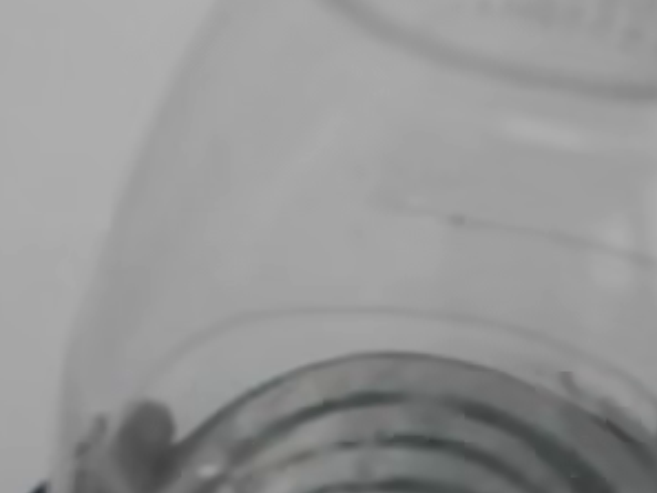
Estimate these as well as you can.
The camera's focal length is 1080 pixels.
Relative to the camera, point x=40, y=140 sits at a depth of 397 mm.
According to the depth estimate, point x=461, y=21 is 395 mm from the camera.
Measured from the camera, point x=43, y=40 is 452 mm away.
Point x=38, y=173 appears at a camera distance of 382 mm.
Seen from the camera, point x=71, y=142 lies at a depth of 397 mm.
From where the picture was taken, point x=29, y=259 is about 347 mm away.
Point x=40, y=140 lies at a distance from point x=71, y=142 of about 11 mm.
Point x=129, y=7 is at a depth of 478 mm.
